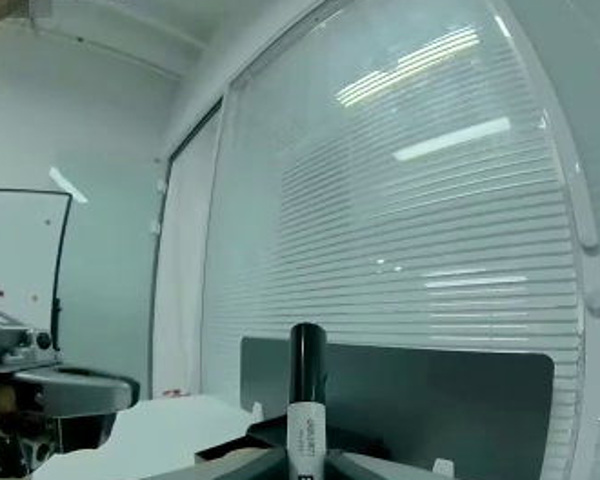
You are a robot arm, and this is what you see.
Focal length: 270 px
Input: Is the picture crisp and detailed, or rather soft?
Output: Rather soft, with a cool greenish tint
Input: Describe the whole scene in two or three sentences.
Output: The view looks up across a white table towards a large glass partition with horizontal blinds, with a dark panel standing at the table's far edge. A black and white marker stands out in the foreground near the bottom. On the left there is some grey and black mechanical equipment in front of part of a whiteboard.
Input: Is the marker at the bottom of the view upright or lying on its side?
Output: Upright
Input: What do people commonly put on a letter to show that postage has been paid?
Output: A postage stamp
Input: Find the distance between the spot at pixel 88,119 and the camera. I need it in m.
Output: 1.82
